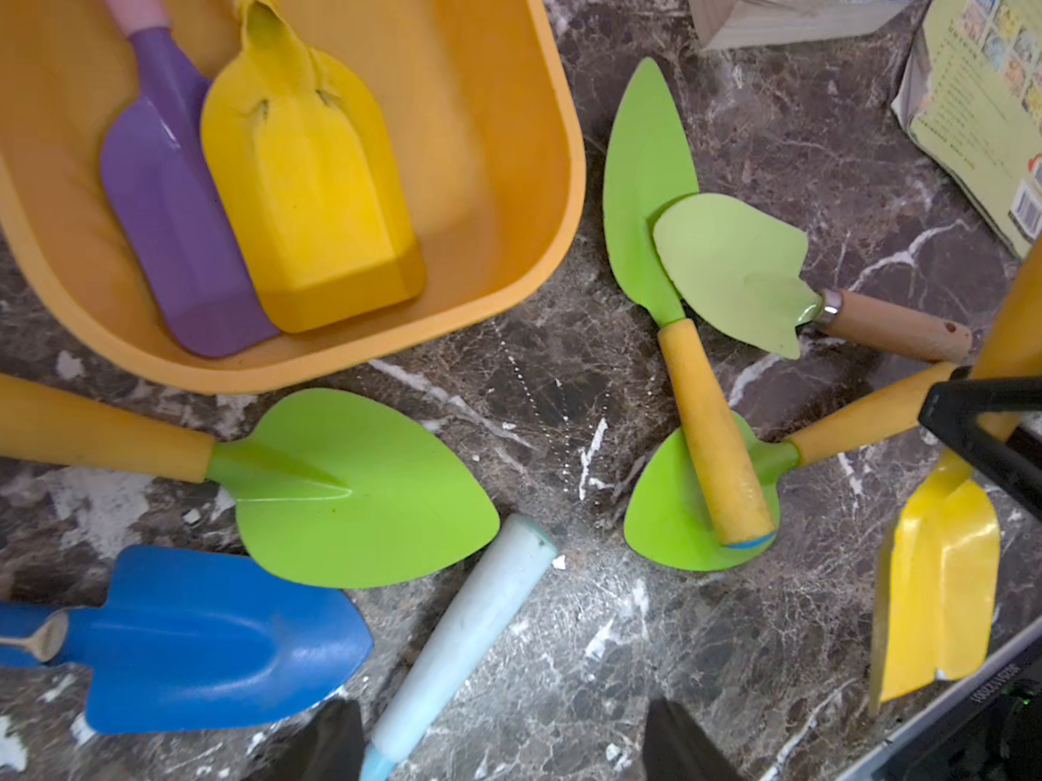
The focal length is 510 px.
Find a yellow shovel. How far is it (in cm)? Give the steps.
Position in the image: (295, 135)
Endpoints: (215, 180), (385, 127)
Size in the image = √((385 − 215)² + (180 − 127)²) = 178 px
Physical size ≈ 6.4 cm
Distance = focal length × physical size / size in the image = 510 × 6.4 / 178 = 18.3 cm
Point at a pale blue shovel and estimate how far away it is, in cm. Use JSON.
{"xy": [436, 670], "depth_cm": 20.2}
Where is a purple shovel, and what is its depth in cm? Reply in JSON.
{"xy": [160, 188], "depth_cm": 18.0}
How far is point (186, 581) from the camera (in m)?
0.184
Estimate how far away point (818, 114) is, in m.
0.291
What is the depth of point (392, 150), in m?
0.212
